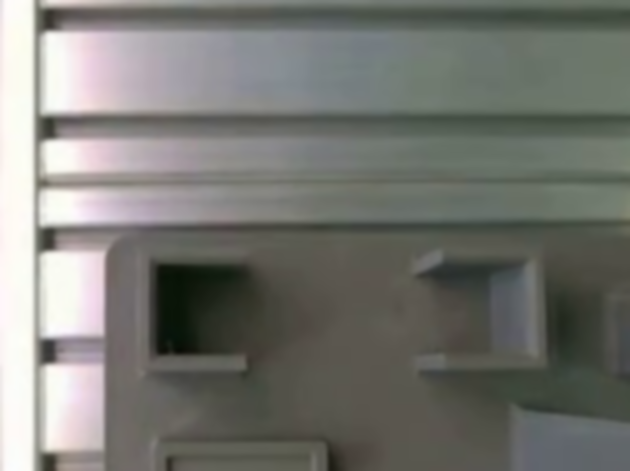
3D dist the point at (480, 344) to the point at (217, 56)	0.140 m
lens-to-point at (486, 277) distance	0.338 m
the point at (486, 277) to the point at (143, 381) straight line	0.125 m
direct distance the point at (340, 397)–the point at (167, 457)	0.064 m
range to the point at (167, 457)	0.309 m
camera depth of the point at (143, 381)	0.325 m
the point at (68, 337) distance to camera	0.331 m
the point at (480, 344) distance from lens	0.339 m
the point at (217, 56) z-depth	0.350 m
